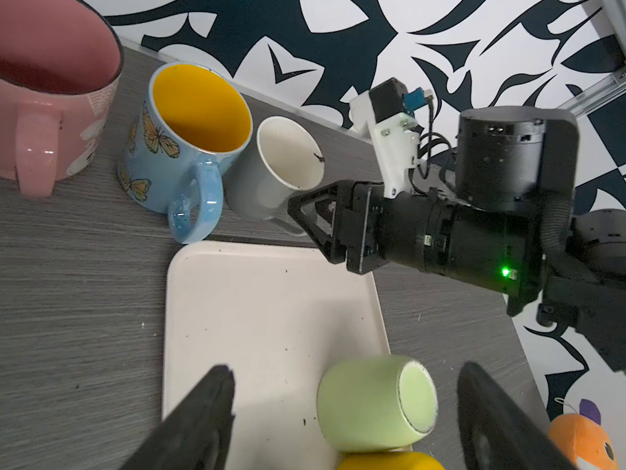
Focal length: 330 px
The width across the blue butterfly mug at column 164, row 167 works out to 8.2 cm.
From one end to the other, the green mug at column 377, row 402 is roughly 12.1 cm.
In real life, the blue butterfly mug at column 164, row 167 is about 13.0 cm long.
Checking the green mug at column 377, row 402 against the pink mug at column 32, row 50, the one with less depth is the pink mug.
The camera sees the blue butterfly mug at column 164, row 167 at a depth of 26.5 cm.
